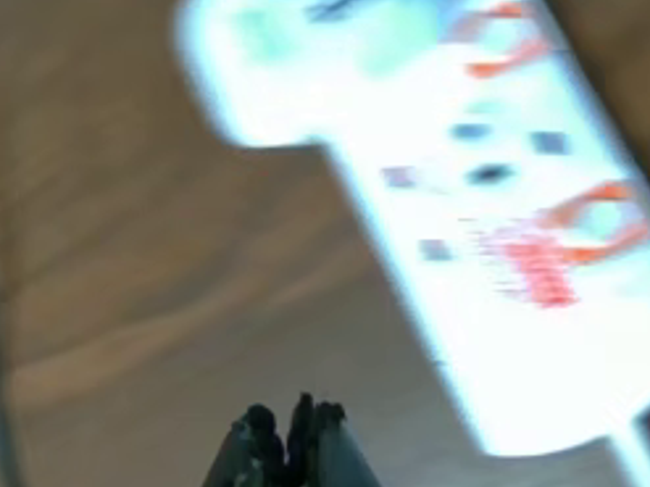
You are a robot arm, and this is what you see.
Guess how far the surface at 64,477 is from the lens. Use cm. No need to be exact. ~32 centimetres
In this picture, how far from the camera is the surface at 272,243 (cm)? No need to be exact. ~28 centimetres
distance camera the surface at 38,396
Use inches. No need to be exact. ~13 inches
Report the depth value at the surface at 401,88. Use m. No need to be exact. ~0.23 metres
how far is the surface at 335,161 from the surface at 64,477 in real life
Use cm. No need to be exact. ~16 centimetres
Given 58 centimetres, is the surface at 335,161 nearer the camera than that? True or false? true
